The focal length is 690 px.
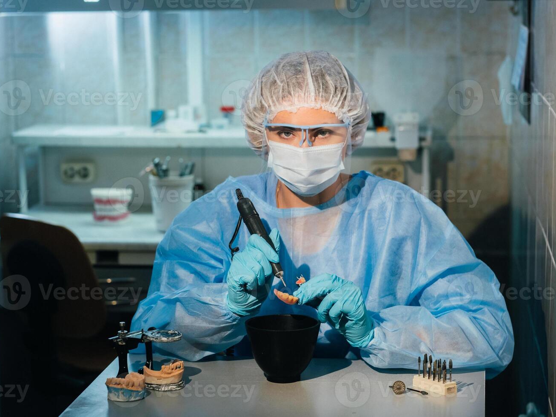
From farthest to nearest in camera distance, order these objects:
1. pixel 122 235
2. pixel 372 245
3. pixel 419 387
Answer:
pixel 122 235 > pixel 372 245 > pixel 419 387

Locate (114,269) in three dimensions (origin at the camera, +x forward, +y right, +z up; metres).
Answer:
(2.45, -0.58, -0.22)

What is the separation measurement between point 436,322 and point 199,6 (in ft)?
3.87

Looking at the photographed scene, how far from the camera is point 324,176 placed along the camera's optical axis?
4.78 ft

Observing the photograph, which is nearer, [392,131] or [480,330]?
[480,330]

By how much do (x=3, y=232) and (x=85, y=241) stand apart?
315mm

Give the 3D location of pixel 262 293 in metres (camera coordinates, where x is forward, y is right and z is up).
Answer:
(1.29, -0.03, -0.16)

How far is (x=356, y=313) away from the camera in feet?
3.97

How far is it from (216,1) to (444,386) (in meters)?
0.99

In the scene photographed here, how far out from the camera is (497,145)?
2813mm

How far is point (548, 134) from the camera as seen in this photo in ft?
4.77

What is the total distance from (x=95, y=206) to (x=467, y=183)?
59.0 inches

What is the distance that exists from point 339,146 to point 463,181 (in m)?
1.52

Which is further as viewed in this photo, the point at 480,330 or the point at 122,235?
the point at 122,235

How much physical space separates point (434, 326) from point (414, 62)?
172cm

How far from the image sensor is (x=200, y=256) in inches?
57.2

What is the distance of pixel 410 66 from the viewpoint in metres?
2.77

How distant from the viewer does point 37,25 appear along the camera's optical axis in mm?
2842

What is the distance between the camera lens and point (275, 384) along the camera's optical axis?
3.88 ft

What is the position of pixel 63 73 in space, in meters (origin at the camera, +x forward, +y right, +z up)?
(2.86, -0.90, 0.56)

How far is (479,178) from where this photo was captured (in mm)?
2834

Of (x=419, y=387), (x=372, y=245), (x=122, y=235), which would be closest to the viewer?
(x=419, y=387)
